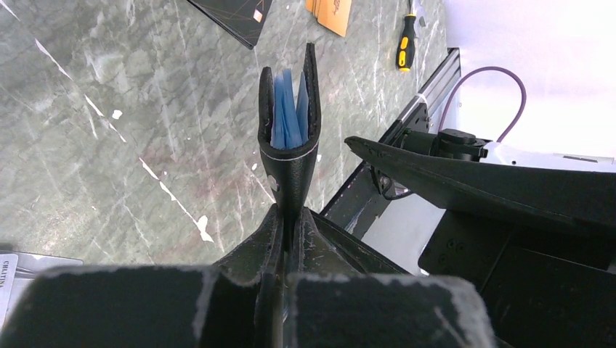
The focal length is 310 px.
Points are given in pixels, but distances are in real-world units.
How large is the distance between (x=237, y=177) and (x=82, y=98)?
15.1 cm

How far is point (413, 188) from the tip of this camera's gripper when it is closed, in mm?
69

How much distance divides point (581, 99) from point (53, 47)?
2.648ft

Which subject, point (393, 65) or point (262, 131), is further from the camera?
point (393, 65)

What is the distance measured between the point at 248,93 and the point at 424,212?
58.1 cm

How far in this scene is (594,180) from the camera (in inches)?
4.36

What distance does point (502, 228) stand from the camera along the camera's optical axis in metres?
0.152

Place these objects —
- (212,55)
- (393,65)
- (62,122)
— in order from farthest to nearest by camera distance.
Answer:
1. (393,65)
2. (212,55)
3. (62,122)

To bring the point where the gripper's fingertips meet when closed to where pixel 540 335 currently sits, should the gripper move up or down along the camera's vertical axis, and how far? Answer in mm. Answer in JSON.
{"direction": "down", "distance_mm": 41}

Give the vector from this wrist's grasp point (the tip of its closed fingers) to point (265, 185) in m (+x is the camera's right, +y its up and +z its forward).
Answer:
(-0.042, 0.006, 0.211)

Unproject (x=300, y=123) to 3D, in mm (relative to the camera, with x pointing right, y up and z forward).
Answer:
(-2, 19, 114)

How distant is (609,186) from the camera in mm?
107

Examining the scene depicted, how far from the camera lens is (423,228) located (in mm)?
769

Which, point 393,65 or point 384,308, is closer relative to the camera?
point 384,308

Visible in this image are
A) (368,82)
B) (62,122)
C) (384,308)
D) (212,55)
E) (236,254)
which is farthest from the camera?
(368,82)

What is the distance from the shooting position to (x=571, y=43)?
555 mm

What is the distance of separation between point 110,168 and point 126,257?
0.259 ft

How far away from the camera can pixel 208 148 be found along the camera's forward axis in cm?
29.8

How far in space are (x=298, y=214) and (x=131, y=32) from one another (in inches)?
8.08

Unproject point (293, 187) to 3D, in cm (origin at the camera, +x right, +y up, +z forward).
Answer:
(-0.5, -0.4, 11.2)

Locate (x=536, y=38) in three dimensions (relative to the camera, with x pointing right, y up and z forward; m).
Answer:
(0.430, 0.259, 0.581)

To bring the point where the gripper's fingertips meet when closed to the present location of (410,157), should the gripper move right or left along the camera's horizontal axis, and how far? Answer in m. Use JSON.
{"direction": "right", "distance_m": 0.056}

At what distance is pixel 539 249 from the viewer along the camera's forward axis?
0.131 metres

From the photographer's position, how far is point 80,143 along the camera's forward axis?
222 mm

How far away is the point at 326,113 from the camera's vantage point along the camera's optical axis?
41.1 cm

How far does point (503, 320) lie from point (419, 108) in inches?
20.50

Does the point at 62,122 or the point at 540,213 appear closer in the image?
the point at 540,213
